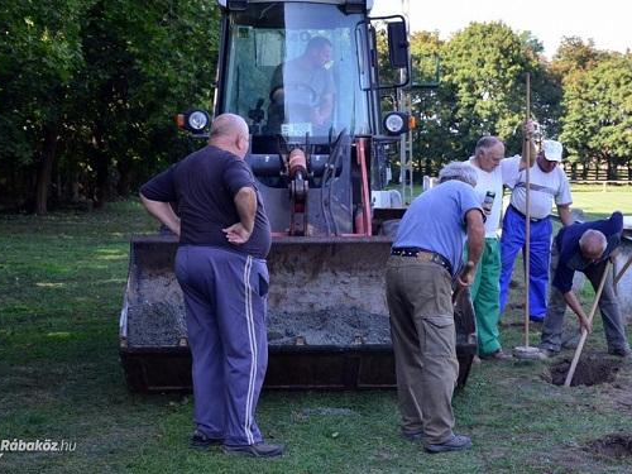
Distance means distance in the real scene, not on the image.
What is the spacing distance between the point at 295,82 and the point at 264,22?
74 cm

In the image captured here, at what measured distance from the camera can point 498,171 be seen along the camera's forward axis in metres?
9.79

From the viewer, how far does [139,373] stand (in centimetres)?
753

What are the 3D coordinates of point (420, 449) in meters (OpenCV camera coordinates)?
(0.63, 1.28, 6.59)

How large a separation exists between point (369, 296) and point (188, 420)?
1.80m

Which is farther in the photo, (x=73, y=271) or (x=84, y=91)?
(x=84, y=91)

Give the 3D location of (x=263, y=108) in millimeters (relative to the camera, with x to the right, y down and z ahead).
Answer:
(-475, -1168, 9887)

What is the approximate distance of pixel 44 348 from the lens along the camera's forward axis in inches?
392

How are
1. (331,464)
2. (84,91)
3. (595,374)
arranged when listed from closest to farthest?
(331,464), (595,374), (84,91)

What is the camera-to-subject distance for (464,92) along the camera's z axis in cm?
7473

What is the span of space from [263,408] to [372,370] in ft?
2.66

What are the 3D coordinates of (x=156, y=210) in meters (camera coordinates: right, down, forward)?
(-1.01, -0.17, 6.89)

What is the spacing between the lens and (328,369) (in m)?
7.60

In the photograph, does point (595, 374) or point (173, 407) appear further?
point (595, 374)

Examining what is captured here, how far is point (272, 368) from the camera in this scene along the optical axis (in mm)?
7593

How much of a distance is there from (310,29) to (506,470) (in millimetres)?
5132

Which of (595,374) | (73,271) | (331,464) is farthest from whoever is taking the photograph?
(73,271)

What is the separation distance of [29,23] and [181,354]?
7.61m

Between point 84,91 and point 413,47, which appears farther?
point 413,47

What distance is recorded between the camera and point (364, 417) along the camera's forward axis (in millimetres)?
7322

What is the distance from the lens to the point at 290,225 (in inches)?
367

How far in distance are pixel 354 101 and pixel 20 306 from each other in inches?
204

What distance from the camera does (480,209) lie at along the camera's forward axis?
21.9ft
